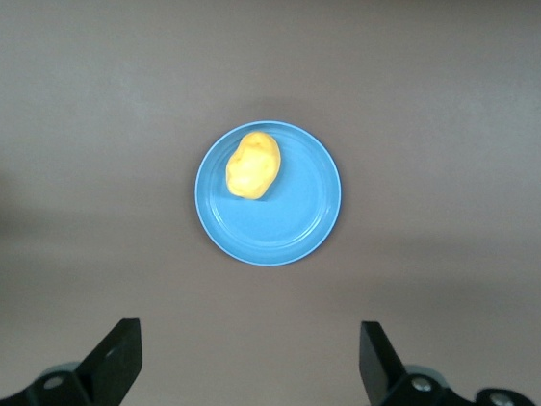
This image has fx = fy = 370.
For this image, determine the depth of the spot at column 447, row 73. (in millimetres) 500 millimeters
Any idea how far the spot at column 523, row 82 is from the spot at column 199, row 315? (in millimetres) 563 millimeters
i need the depth for the spot at column 199, row 315
(in millimetres) 551 millimeters
Need depth of the spot at column 523, row 82 from the camera. (in millimetres) 497 millimeters
For this image, determine the depth of the spot at column 210, row 366. (in millimetres) 559 millimeters
